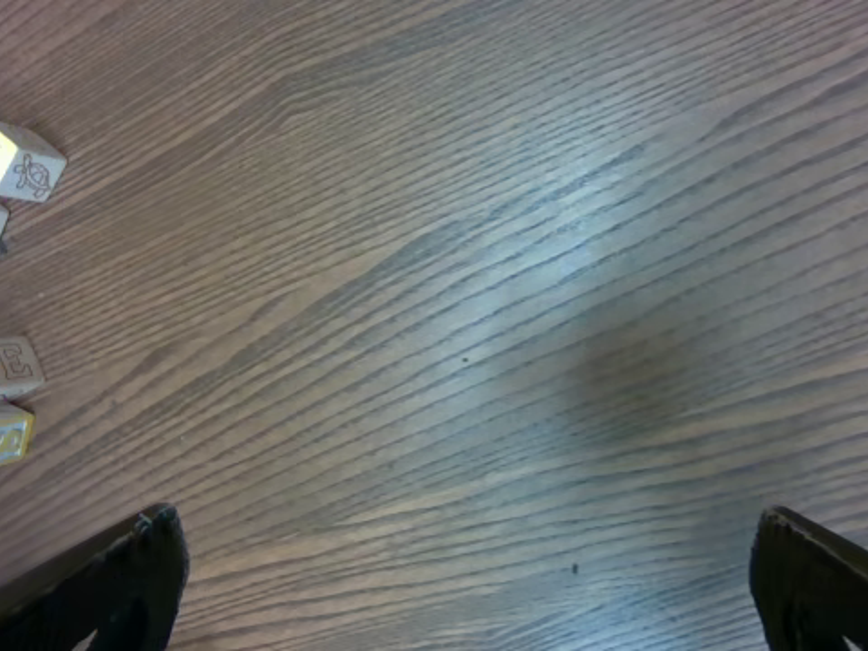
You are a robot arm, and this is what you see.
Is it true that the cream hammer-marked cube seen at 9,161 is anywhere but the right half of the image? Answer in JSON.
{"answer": "yes"}

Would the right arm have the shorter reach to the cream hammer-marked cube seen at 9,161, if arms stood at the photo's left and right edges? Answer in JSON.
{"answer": "no"}

